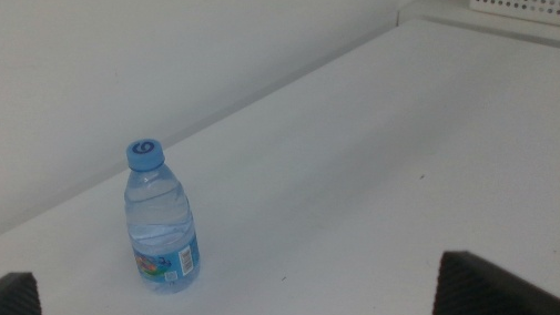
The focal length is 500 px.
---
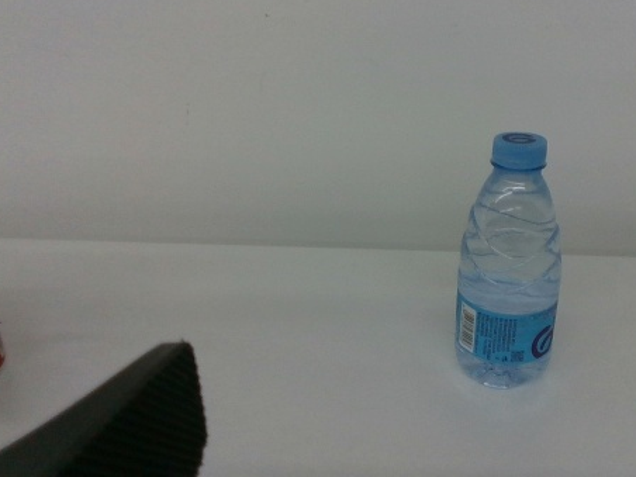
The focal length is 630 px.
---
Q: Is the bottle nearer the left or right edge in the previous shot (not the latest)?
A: left
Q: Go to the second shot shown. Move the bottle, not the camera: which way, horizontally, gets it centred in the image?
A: left
